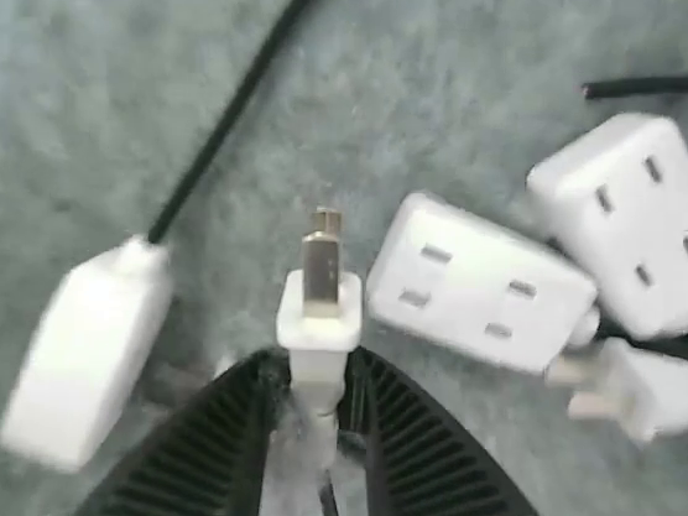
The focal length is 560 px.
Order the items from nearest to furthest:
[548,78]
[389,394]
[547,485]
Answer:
[389,394], [548,78], [547,485]

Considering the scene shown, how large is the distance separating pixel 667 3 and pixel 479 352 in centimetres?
9.1

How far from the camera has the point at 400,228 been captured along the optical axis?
0.13 metres

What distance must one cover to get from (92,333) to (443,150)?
0.300 ft

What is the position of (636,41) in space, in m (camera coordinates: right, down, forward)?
(0.068, -0.051, 0.131)

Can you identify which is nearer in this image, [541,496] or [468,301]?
[468,301]

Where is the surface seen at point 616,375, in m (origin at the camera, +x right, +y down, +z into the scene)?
(0.063, 0.027, 0.126)

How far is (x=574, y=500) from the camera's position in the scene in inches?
6.60

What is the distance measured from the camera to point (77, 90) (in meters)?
0.14

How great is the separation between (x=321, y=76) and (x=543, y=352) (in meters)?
0.08

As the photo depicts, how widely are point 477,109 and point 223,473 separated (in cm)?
9.8

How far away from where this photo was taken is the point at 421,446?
0.316ft

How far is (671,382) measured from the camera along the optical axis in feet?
0.41

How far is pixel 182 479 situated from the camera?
0.09m

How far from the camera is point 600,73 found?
0.435 ft

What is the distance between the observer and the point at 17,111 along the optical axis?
0.447 feet

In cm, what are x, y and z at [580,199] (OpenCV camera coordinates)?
(5.1, -1.3, 12.0)

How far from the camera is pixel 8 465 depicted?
0.540ft

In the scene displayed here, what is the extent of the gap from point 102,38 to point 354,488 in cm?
13.8

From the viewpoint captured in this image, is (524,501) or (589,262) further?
(589,262)

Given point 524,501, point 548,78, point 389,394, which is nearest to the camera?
point 524,501

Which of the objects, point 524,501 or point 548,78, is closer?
point 524,501

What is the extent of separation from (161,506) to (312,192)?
8.2cm
